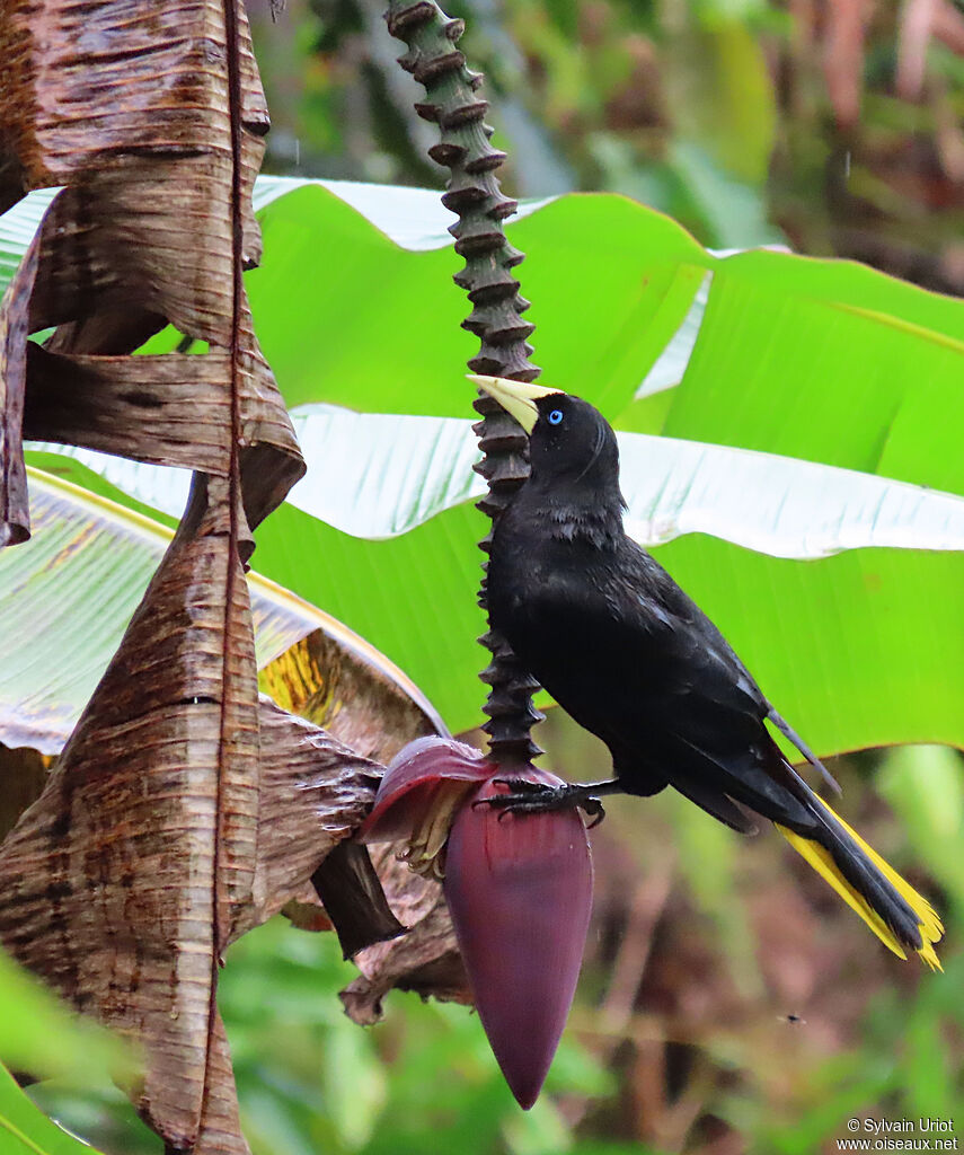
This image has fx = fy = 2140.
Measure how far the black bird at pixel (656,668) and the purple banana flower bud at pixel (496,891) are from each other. Looks like 22.3cm.
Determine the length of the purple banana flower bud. Roughly 17.8cm at its longest.
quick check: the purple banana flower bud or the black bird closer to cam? The purple banana flower bud, by the look of it.
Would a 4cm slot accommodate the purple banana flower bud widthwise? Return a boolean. false
